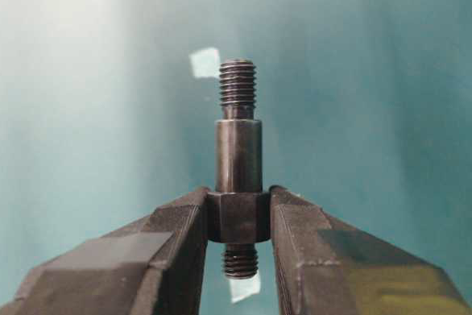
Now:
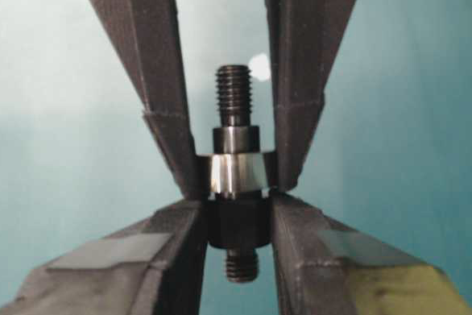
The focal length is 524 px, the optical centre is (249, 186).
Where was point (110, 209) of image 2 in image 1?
[31, 65]
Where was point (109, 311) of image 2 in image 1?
on the gripper
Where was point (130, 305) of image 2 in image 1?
on the gripper
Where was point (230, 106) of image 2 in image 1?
moved
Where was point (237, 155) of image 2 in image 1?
moved
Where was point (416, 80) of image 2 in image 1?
out of view
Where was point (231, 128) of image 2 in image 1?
moved
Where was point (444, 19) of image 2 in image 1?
out of view
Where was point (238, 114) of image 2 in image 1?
moved
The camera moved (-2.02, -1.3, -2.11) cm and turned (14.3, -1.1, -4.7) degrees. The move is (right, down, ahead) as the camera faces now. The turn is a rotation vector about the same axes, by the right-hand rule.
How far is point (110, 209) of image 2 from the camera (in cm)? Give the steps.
In image 1: (31, 65)
Lens distortion: small
With the camera's turn undone = (31, 65) rotated by (-14.3, 1.1, 4.7) degrees = (54, 182)
Disparity in x = 54 - 110 = -56 px
Pixels from centre = 54 - 249 = -195 px
Depth = (focal length * move right - pixels from centre * move ahead) / disparity = (524 * (-2.02) - (-195) * (-2.11)) / (-56) = (-1058.48 - 411.45) / (-56) = -1469.93 / (-56) = 26.2 cm
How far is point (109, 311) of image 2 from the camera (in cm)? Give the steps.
In image 1: it moves with the camera, so can't triangulate
Depth by eye: about 7.0 cm
